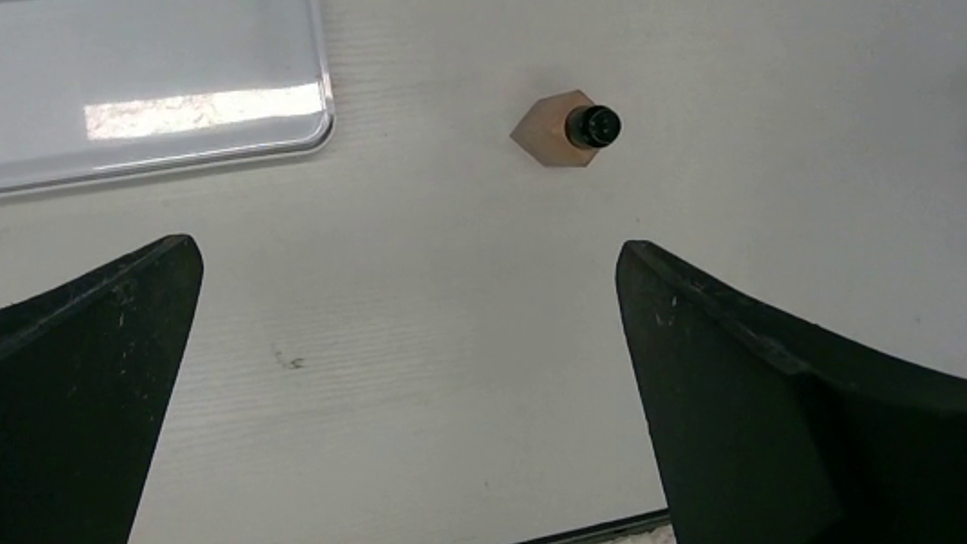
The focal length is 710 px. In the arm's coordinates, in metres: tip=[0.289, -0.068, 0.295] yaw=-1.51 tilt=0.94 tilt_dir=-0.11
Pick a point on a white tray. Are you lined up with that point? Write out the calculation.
White tray: pixel (133, 50)
Going straight down, the gripper lands at: (318, 216)
Error right in the picture ≈ -0.105 m
Error up in the picture ≈ 0.093 m
Picture right, in the arm's axes = (cos(yaw), sin(yaw)) = (cos(-1.51), sin(-1.51)) = (0.061, -0.998)
Picture up, in the arm's axes = (-sin(yaw), cos(yaw)) = (0.998, 0.061)
Move = error right × picture right + error up × picture up = -0.105 × (0.061, -0.998) + 0.093 × (0.998, 0.061) = (0.086, 0.110) m
Goal = tip + move = (0.289, -0.068) + (0.086, 0.110) = (0.375, 0.042) m
Length of the move = √(0.086² + 0.110²) = 0.140 m
Lined up (within 0.02 m)? 0.140 ≥ 0.02, so no
